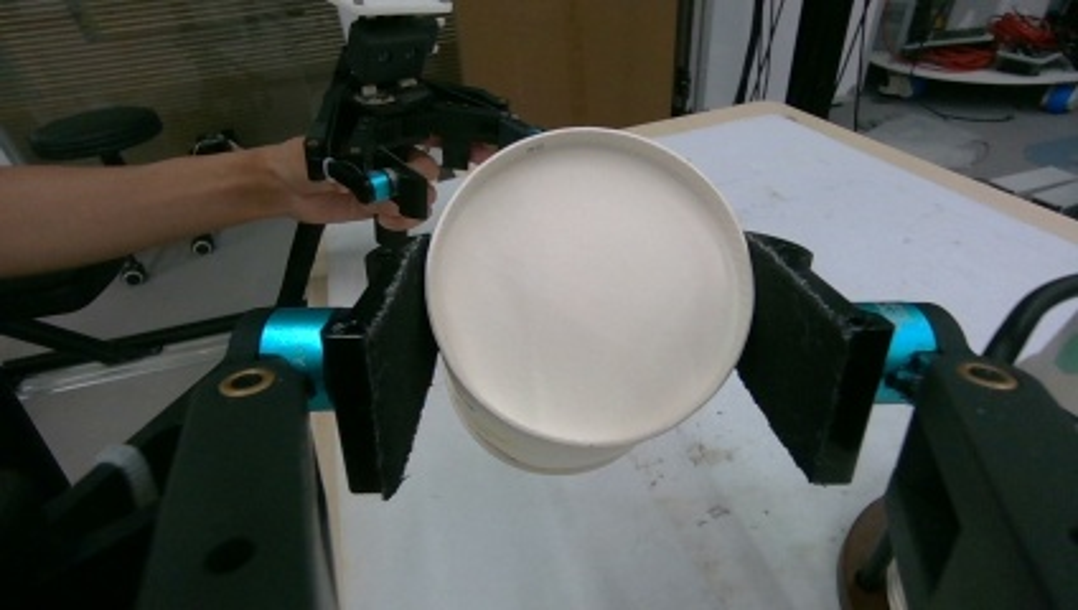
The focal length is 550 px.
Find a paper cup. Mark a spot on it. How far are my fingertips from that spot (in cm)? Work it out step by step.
Where the fingertips would meet: at (582, 336), depth ≈ 11.2 cm
Paper cup: at (588, 273), depth ≈ 9.6 cm
Forward = object depth - fingertip depth = 9.6 - 11.2 = -1.6 cm
Right of the fingertips ≈ 0.0 cm
Down from the fingertips ≈ -1.2 cm
Distance = √(forward² + right² + down²) = √((-1.6)² + 0.0² + (-1.2)²) = 2.0 cm
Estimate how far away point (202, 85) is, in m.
2.222
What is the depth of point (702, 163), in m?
0.538
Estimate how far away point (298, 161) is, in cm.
35.7
